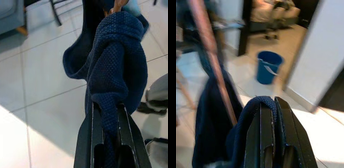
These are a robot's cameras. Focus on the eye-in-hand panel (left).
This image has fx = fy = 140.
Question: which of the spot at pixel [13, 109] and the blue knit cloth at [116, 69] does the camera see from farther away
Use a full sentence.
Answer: Between the spot at pixel [13, 109] and the blue knit cloth at [116, 69], the more distant from the lens is the spot at pixel [13, 109].

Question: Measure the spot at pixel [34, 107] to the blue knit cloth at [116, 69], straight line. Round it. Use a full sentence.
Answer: Taking depth into account, the spot at pixel [34, 107] and the blue knit cloth at [116, 69] are 103 centimeters apart.

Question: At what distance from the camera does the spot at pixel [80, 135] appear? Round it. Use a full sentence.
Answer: From where the picture was taken, the spot at pixel [80, 135] is about 7 centimeters away.

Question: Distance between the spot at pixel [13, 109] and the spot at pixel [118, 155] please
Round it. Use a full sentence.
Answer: The distance from the spot at pixel [13, 109] to the spot at pixel [118, 155] is 113 centimeters.

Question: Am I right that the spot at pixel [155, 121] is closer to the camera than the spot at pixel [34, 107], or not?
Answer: yes

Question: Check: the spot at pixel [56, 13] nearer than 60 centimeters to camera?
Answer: no

